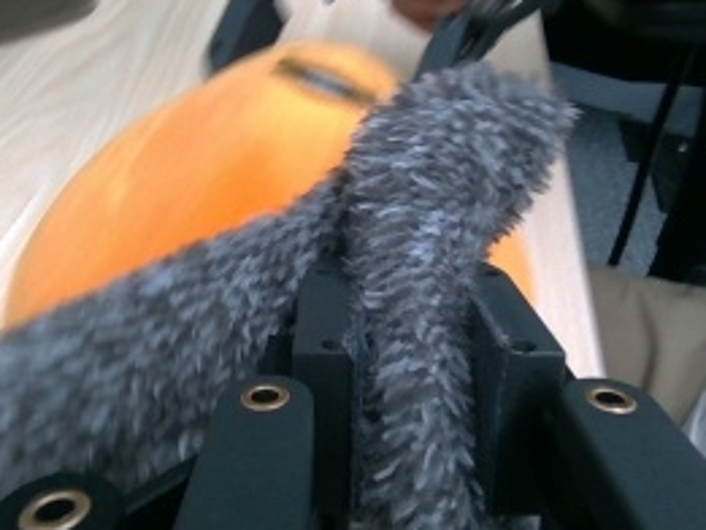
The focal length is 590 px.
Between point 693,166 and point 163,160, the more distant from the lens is point 693,166.
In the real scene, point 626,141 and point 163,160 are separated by 1504 mm, point to point.
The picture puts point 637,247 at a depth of 1190 mm.
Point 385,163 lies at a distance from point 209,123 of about 56 mm.
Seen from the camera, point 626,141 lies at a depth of 1427 mm.
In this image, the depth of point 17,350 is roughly 86 mm.
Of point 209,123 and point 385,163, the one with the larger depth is point 209,123.
